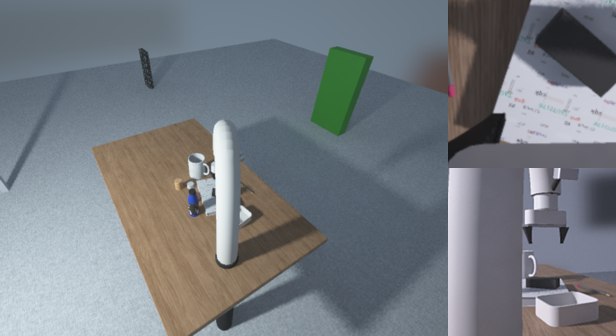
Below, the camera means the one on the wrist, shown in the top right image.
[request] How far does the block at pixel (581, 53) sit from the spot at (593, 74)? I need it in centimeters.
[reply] Looks like 2.3 centimeters.
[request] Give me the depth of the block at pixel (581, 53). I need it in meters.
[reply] The depth is 0.234 meters.
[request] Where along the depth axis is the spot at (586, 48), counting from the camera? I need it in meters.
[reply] Around 0.232 meters.
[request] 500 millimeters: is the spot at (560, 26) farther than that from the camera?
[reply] nope
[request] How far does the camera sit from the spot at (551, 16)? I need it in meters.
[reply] Roughly 0.246 meters.
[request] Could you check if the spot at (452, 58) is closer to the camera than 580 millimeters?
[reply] yep
